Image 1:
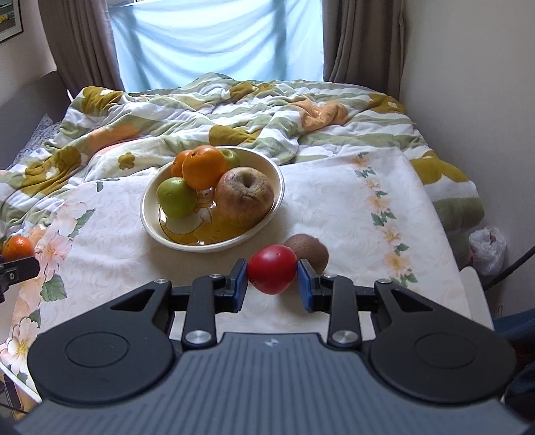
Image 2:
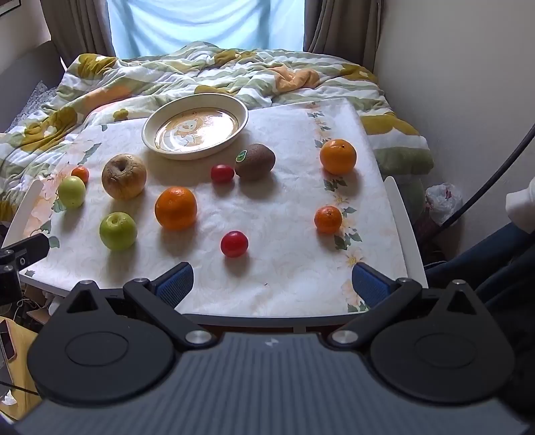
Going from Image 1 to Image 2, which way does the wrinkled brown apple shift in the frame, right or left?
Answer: Left.
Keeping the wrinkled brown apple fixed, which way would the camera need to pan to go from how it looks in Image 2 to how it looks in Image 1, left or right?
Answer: Left.
